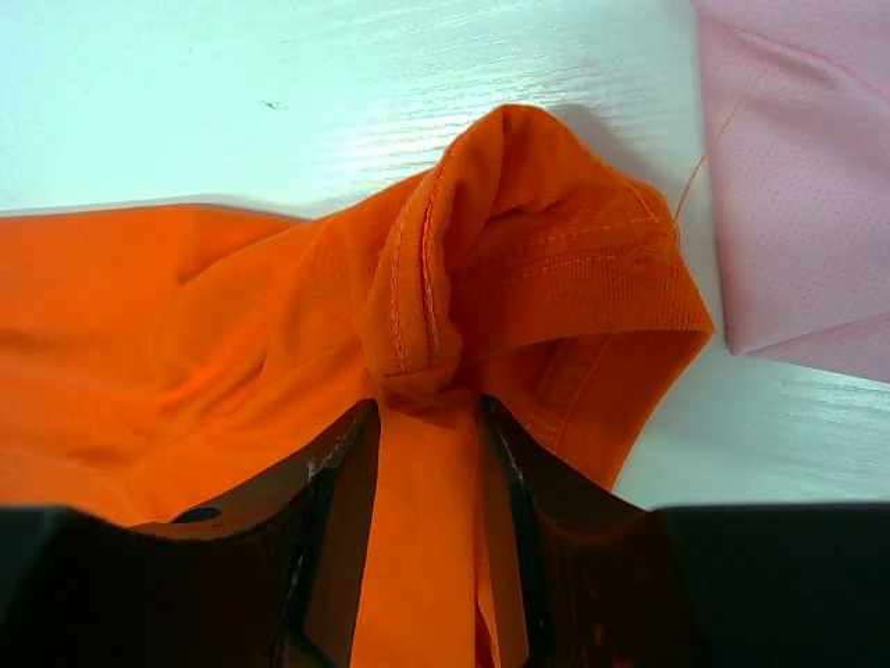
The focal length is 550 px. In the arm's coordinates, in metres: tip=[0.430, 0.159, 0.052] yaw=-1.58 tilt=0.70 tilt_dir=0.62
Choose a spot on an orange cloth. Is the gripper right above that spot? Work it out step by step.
Orange cloth: pixel (184, 344)
Spot straight below the gripper: (430, 407)
Error right in the picture ~ -0.100 m
Error up in the picture ~ 0.003 m
Picture right, in the arm's axes = (cos(yaw), sin(yaw)) = (cos(-1.58), sin(-1.58)) = (-0.009, -1.000)
Picture up, in the arm's axes = (-sin(yaw), cos(yaw)) = (1.000, -0.009)
Move = error right * picture right + error up * picture up = -0.100 * (-0.009, -1.000) + 0.003 * (1.000, -0.009) = (0.004, 0.100) m
Target = tip + move = (0.430, 0.159) + (0.004, 0.100) = (0.434, 0.259) m
Distance to move = sqrt(0.004**2 + 0.100**2) = 0.100 m
Lined up (within 0.02 m)? 0.100 >= 0.02, so no
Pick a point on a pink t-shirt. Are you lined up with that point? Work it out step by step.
Pink t-shirt: pixel (798, 159)
Spot straight below the gripper: (430, 407)
Error right in the picture ~ 0.077 m
Error up in the picture ~ 0.064 m
Picture right, in the arm's axes = (cos(yaw), sin(yaw)) = (cos(-1.58), sin(-1.58)) = (-0.009, -1.000)
Picture up, in the arm's axes = (-sin(yaw), cos(yaw)) = (1.000, -0.009)
Move = error right * picture right + error up * picture up = 0.077 * (-0.009, -1.000) + 0.064 * (1.000, -0.009) = (0.063, -0.078) m
Target = tip + move = (0.430, 0.159) + (0.063, -0.078) = (0.493, 0.081) m
Distance to move = sqrt(0.063**2 + (-0.078)**2) = 0.100 m
Lined up (within 0.02 m)? 0.100 >= 0.02, so no
